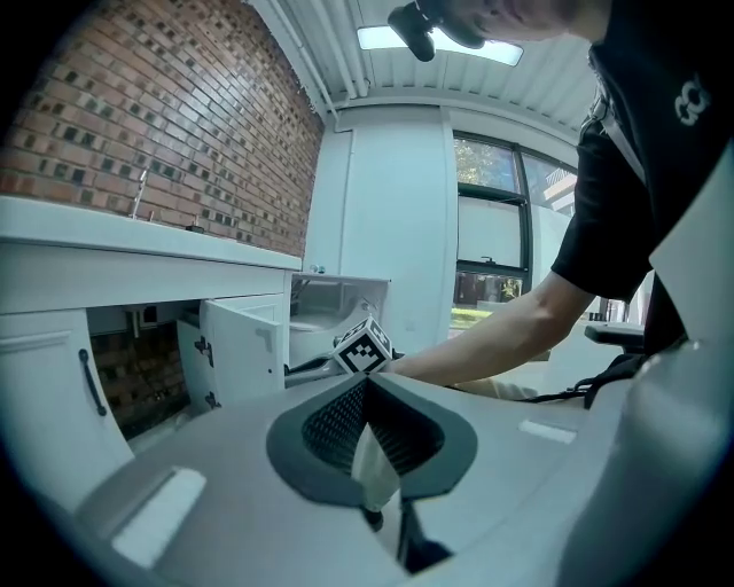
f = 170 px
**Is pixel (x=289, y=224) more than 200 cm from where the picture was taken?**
Nope.

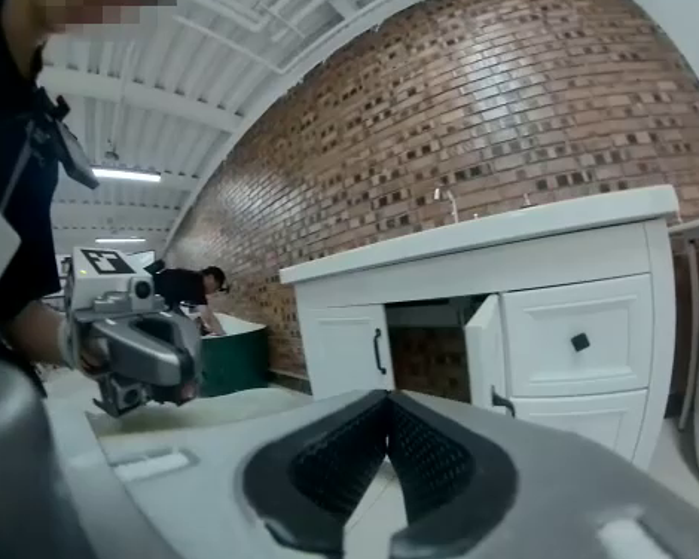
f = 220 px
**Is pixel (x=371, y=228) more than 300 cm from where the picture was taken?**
Nope.

